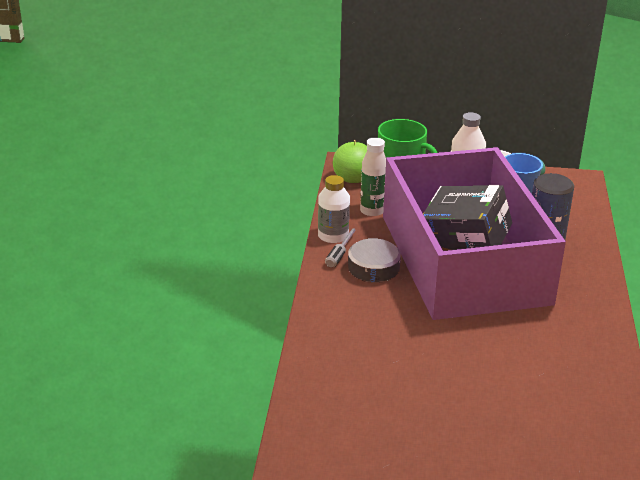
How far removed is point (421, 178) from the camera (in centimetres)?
185.3

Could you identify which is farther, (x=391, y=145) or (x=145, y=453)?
(x=145, y=453)

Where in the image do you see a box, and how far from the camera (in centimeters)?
(469, 216), 166.2 centimeters

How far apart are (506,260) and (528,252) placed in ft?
0.116

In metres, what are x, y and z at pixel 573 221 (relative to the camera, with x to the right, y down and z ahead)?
(0.446, -0.033, 1.890)

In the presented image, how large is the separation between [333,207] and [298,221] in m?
1.646

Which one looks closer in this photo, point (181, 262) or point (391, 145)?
point (391, 145)

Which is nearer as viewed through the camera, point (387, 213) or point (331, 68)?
point (387, 213)

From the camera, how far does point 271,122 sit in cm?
399.3

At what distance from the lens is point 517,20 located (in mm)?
2255

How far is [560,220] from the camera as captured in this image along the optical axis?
176.7 cm

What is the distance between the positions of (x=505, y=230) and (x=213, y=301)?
1.489 metres

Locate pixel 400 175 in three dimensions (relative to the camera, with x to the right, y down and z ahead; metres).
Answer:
(0.133, -0.107, 1.777)

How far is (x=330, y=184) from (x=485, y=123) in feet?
2.403

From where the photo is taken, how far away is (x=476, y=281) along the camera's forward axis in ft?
5.332

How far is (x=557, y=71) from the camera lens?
2.307 metres

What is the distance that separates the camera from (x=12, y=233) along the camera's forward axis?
334.7 centimetres

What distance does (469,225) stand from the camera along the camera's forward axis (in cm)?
166.3
